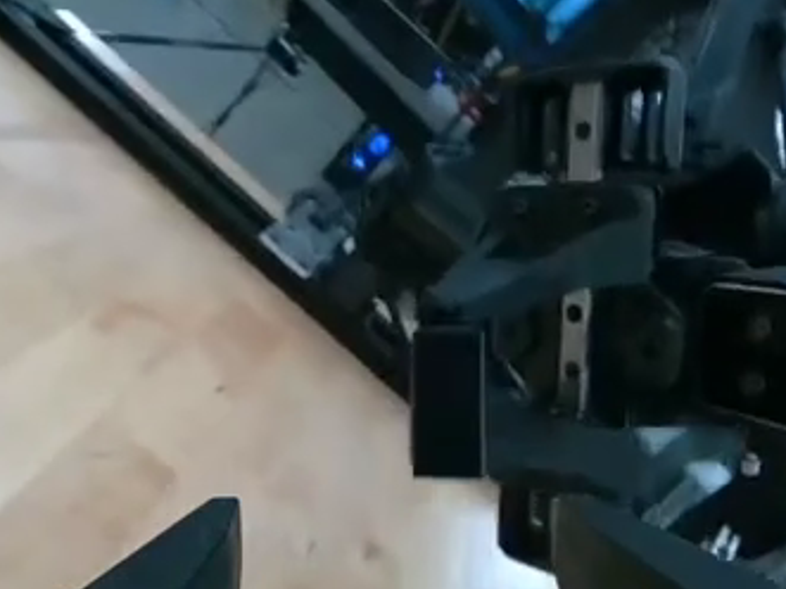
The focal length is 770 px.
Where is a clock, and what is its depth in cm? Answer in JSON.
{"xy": [447, 404], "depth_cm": 17.2}
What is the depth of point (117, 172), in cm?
56.6
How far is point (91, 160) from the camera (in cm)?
55.0
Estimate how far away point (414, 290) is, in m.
0.639
